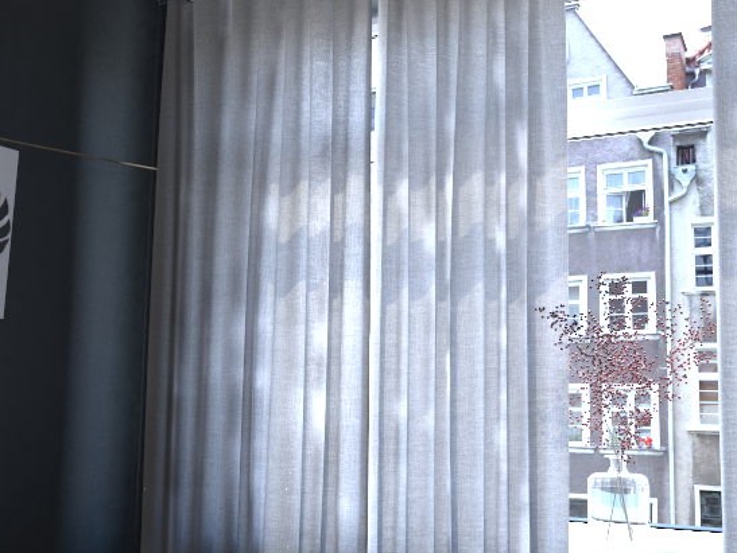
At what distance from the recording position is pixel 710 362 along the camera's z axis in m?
3.67

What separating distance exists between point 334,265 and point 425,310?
38 cm

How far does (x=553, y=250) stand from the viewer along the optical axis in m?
3.55

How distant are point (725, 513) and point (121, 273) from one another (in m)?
2.36

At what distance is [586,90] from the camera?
13.0 feet

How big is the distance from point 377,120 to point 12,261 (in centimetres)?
134

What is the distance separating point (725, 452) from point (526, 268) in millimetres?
778

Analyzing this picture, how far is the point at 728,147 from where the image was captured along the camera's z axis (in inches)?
130

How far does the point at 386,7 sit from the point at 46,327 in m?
1.62

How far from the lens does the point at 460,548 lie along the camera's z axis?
140 inches

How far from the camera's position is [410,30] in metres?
3.85

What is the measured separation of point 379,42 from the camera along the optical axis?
3970 mm

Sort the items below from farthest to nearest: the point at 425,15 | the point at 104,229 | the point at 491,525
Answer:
1. the point at 104,229
2. the point at 425,15
3. the point at 491,525

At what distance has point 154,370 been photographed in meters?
4.32

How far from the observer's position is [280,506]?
397cm

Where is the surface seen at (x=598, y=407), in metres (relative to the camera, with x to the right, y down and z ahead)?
(0.73, 0.41, 3.84)

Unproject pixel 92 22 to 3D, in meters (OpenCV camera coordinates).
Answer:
(-1.04, -0.96, 4.43)

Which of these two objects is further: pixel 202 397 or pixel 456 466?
pixel 202 397

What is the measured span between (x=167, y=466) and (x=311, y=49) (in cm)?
156

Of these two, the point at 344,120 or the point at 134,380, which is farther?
the point at 134,380

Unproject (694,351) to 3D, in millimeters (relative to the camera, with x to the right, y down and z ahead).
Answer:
(924, 213, 3450)

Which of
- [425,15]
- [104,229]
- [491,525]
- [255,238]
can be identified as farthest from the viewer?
[104,229]
